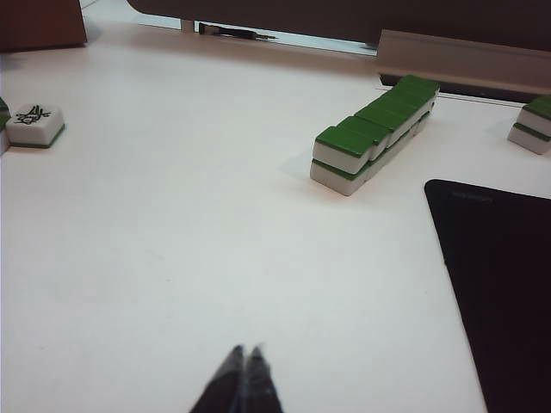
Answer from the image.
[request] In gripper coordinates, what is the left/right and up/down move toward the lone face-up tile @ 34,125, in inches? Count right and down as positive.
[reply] -8.2, 0.9
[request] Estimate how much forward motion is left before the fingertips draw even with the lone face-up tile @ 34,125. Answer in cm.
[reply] 26.7
